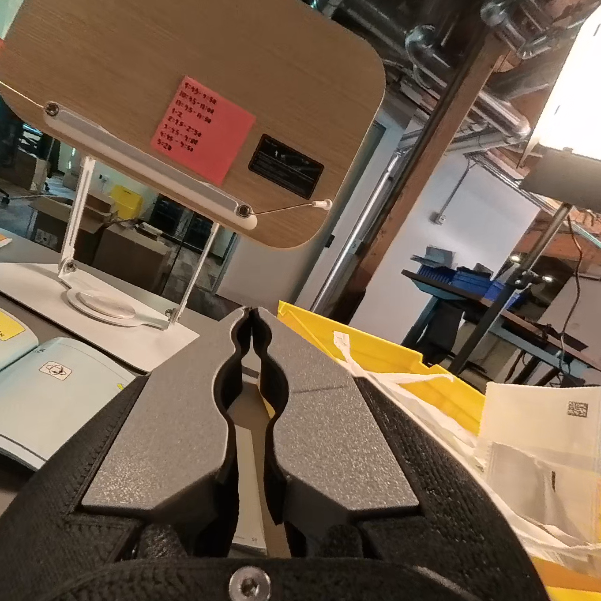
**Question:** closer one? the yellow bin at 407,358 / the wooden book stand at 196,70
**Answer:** The wooden book stand.

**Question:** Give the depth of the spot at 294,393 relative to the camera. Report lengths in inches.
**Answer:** Approx. 3.5 inches.

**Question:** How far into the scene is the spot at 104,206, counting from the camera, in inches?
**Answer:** Approx. 110.9 inches.

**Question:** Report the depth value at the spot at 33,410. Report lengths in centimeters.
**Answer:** Approx. 16.9 centimeters.

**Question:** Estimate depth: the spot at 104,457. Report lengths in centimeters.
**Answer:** Approx. 6.6 centimeters.

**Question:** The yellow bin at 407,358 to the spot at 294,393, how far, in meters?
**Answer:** Approx. 0.409 meters.

